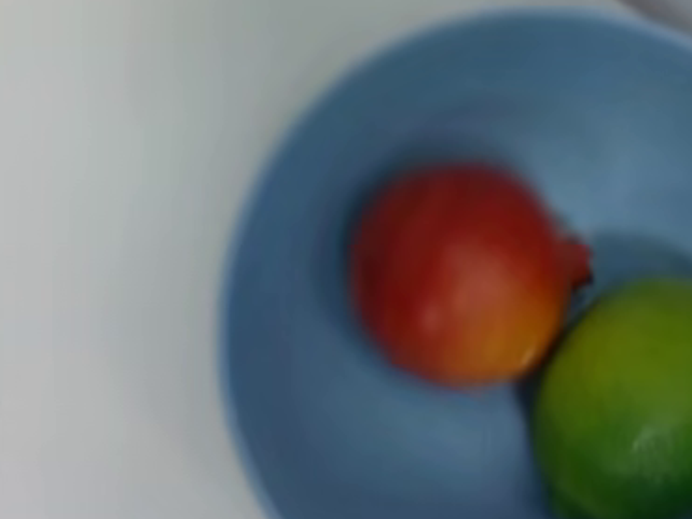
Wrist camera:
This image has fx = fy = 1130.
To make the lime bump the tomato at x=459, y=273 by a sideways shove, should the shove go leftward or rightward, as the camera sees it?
leftward
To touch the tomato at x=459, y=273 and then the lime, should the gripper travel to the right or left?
right
